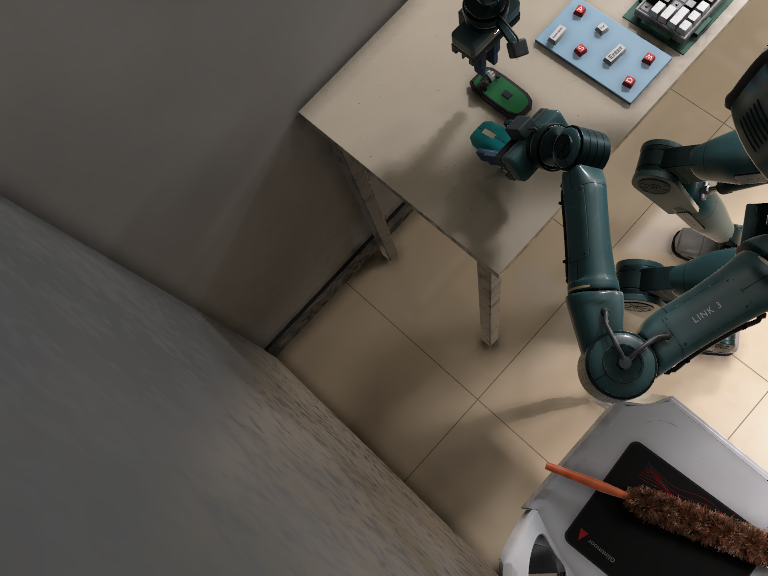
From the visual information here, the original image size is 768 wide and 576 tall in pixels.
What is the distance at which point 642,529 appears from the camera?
1.25m

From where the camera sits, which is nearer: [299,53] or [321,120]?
[299,53]

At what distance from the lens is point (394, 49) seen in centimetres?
128.3

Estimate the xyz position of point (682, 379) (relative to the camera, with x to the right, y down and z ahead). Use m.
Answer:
(0.798, 0.245, 1.829)

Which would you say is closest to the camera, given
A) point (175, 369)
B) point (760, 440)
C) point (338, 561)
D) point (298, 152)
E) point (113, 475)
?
point (113, 475)

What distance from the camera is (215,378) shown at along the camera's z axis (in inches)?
39.04

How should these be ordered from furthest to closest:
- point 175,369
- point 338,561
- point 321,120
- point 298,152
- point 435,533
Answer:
point 435,533
point 298,152
point 321,120
point 175,369
point 338,561

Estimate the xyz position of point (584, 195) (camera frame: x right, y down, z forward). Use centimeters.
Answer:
(26.5, -12.2, 90.4)

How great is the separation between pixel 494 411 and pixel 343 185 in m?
0.75

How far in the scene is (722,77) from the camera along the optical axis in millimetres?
2043

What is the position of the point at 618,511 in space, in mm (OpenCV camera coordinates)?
(433, 413, 1264)

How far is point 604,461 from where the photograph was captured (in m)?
1.29

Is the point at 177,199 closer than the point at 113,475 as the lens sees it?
No

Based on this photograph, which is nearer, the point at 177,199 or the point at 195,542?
the point at 195,542

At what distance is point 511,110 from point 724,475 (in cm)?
77.1

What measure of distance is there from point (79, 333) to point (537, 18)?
0.99m

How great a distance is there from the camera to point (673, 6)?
1.19m

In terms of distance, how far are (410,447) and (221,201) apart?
0.93 meters

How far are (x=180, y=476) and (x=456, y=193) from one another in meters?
0.78

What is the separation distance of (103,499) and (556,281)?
168.9 centimetres

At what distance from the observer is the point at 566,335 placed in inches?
75.01

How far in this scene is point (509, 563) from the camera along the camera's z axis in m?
1.01

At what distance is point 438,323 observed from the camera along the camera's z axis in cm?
196.8
